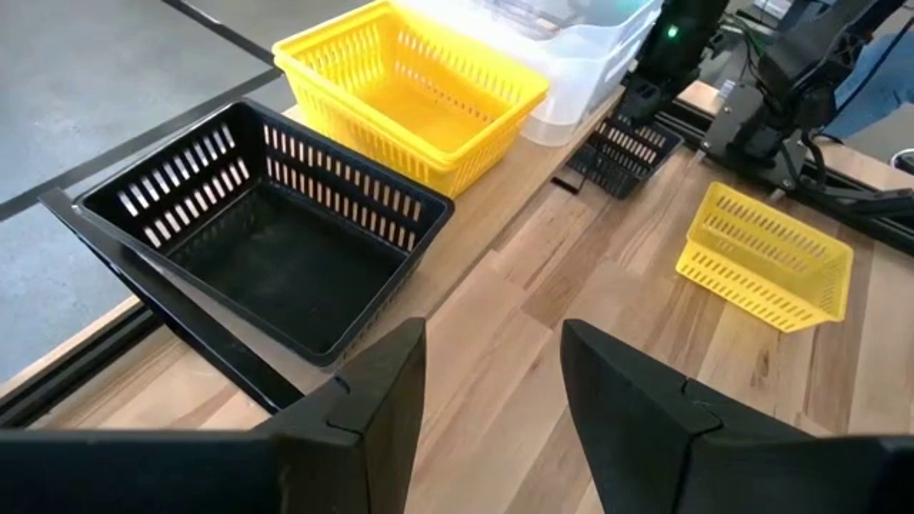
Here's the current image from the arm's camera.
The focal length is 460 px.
the black basket @ <274, 219> side relative to gripper (left/right) = left
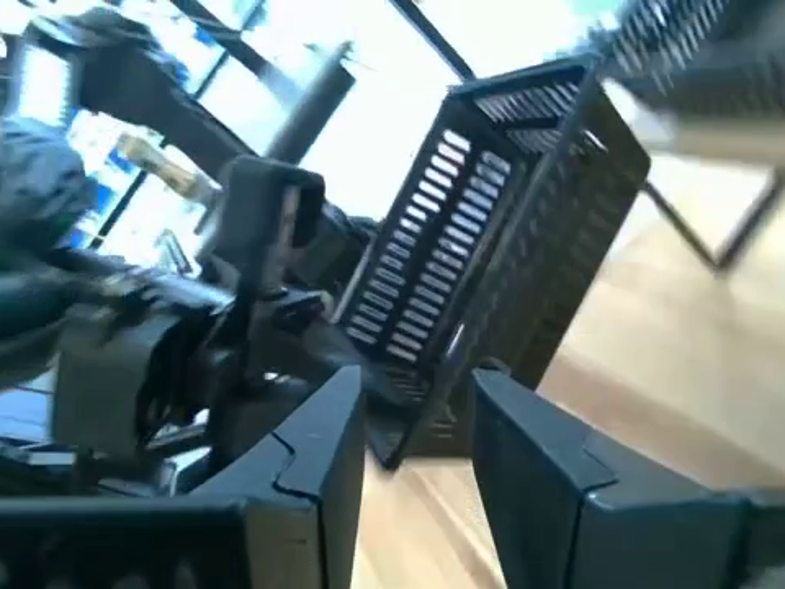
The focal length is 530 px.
the black basket @ <743, 58> side relative to gripper (left/right) = right
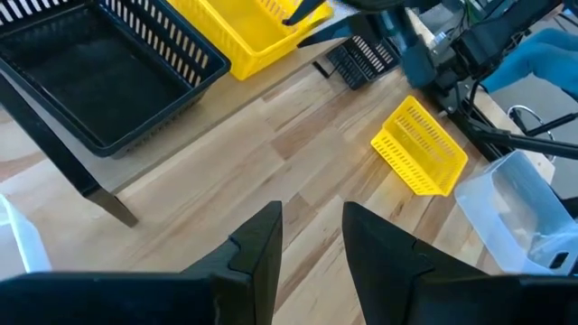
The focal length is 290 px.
the black basket @ <109, 59> side relative to gripper (left/right) = left
